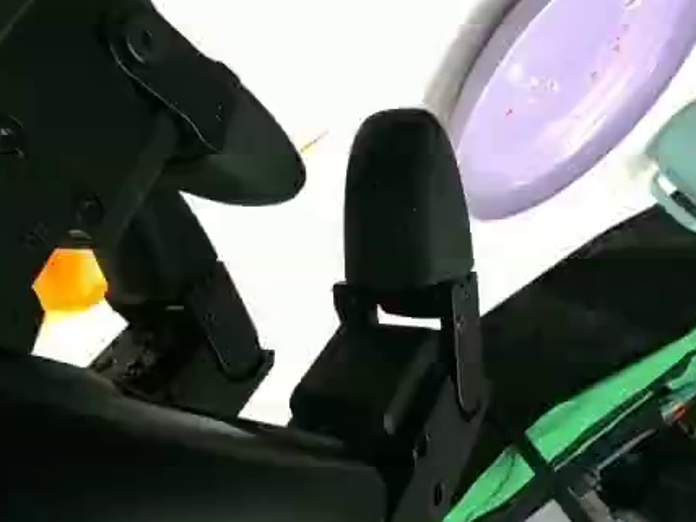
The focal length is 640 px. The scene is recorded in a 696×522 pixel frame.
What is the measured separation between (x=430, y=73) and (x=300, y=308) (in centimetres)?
16.4

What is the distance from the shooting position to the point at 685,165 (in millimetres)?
530

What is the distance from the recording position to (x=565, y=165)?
0.442 metres

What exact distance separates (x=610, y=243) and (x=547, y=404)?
0.940ft

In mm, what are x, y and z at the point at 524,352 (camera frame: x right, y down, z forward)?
(251, 130, 885)

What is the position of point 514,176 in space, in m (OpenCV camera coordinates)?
(0.111, -0.056, 0.423)

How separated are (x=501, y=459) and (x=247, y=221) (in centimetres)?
63.2

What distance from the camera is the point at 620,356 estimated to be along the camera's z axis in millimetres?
870

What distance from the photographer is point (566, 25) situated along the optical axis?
35.1 centimetres

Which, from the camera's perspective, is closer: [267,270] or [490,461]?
[267,270]

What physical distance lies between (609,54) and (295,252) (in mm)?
229

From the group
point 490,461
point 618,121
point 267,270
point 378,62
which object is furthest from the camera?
point 490,461

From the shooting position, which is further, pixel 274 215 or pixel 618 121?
pixel 618 121

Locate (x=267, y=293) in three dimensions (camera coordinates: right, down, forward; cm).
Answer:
(-4.5, 1.9, 36.9)

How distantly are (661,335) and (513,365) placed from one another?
224mm

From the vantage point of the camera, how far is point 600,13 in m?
0.360

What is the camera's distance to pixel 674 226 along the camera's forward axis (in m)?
0.971

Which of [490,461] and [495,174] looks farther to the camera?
[490,461]

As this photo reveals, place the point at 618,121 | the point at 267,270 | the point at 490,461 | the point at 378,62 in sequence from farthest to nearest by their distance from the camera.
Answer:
the point at 490,461, the point at 618,121, the point at 267,270, the point at 378,62

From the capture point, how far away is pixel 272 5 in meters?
0.241

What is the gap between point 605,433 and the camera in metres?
1.162

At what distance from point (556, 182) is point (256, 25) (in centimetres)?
27.0

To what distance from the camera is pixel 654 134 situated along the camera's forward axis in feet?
1.764
